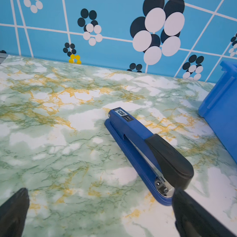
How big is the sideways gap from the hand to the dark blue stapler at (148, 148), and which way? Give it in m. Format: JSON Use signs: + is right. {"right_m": 0.069}
